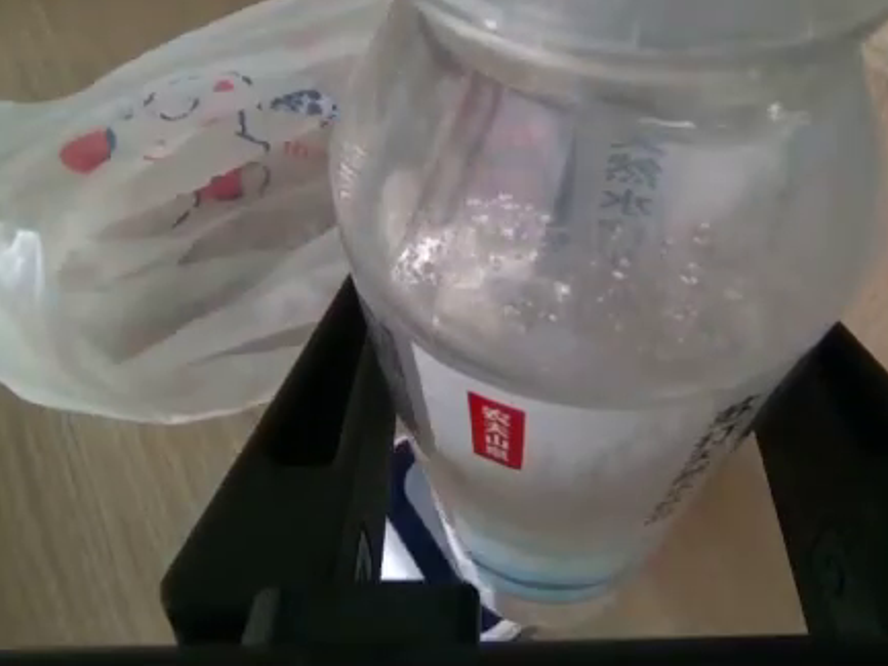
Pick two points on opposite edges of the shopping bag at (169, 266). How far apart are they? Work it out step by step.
Physical span ≈ 18.6 cm
Edges: (107, 75), (217, 414)
Span in the image = √((217 - 107)² + (414 - 75)²) = 356 px
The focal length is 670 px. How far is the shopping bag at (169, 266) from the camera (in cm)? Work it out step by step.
Depth = focal length · physical span / span in the image = 670 · 18.6 / 356 = 35.0 cm
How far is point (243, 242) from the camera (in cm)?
43.0
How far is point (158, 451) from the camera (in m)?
0.347
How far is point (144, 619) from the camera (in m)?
0.299
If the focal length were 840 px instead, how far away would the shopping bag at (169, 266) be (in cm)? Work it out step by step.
Depth = focal length · physical span / span in the image = 840 · 18.6 / 356 = 43.9 cm
